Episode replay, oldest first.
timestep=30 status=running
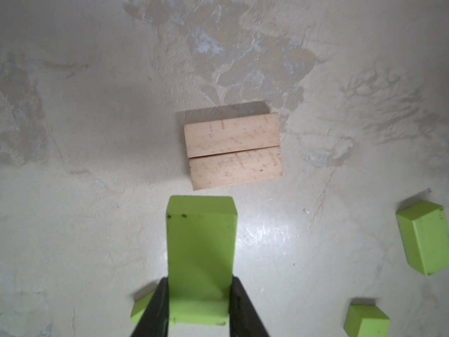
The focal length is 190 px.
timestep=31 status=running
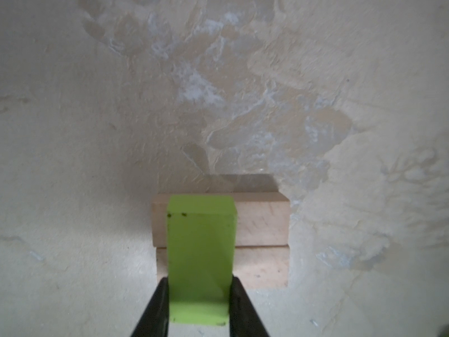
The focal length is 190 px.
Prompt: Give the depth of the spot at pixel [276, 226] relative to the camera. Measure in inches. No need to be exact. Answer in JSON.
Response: {"answer_in": 4}

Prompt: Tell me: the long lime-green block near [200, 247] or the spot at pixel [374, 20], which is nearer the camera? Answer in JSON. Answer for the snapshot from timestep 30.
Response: {"answer": "long lime-green block near [200, 247]"}

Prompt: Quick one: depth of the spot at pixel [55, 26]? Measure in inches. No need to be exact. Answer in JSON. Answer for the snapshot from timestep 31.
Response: {"answer_in": 3}

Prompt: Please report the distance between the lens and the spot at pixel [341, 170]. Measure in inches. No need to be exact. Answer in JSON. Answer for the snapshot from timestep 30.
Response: {"answer_in": 7}

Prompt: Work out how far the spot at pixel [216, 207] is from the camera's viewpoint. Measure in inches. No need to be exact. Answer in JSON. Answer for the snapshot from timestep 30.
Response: {"answer_in": 3}

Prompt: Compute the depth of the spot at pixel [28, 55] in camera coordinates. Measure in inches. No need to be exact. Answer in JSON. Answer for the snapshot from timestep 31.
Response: {"answer_in": 3}

